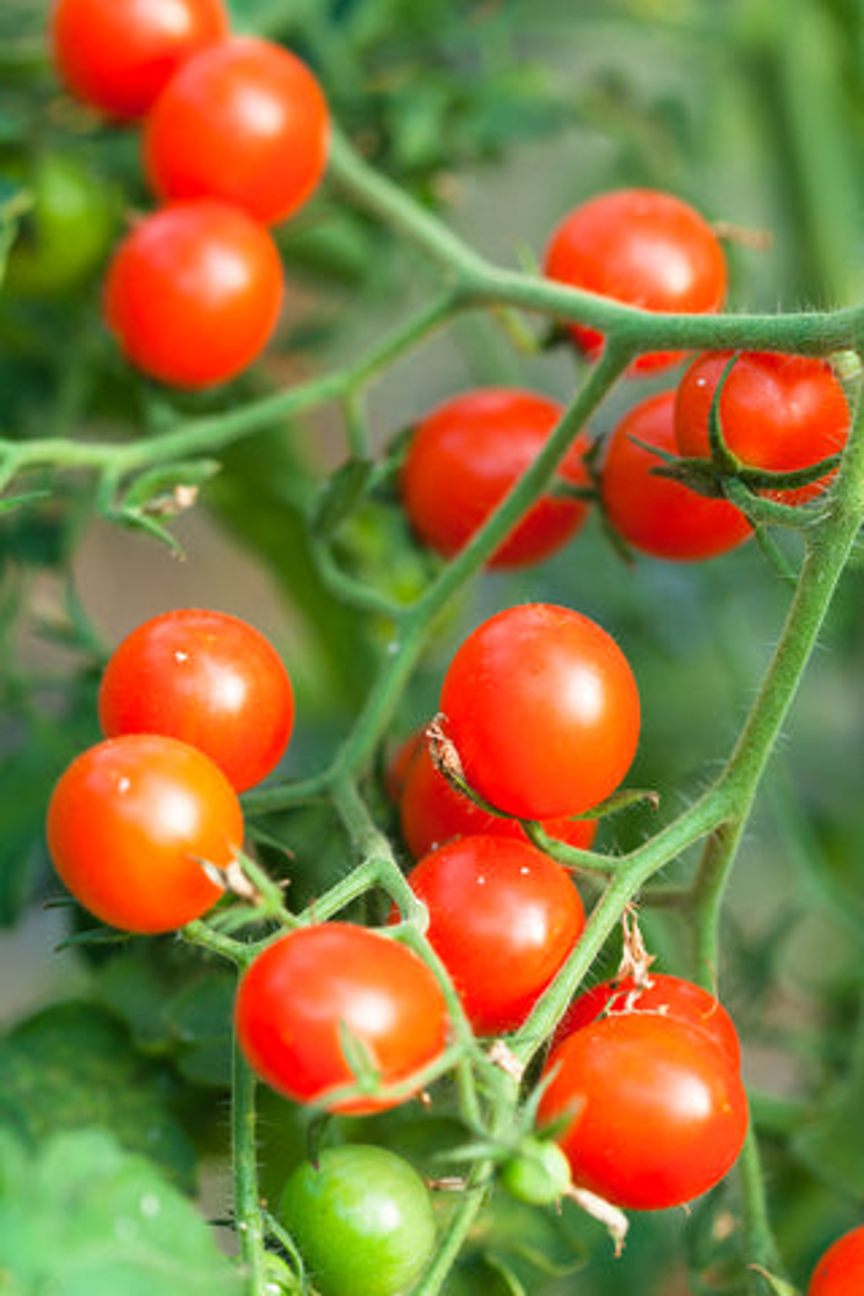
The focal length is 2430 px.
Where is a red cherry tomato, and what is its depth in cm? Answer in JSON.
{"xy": [336, 1005], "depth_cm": 28.6}
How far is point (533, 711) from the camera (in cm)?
32.3
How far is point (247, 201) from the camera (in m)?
0.425
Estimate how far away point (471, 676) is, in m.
0.329
